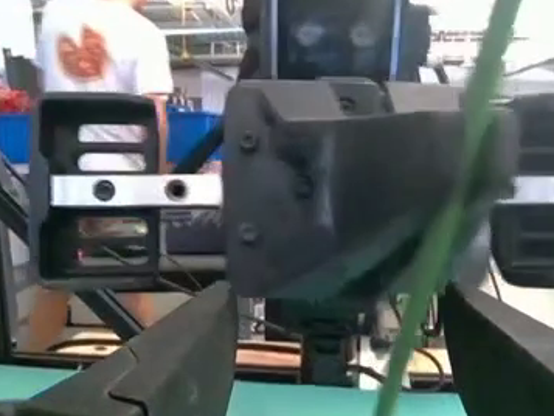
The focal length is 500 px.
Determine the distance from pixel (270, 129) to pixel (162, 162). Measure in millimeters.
44 mm.
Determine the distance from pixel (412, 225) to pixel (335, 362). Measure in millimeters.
415 mm.
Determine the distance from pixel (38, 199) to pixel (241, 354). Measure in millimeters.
486 mm.
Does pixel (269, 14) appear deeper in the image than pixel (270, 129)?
Yes.
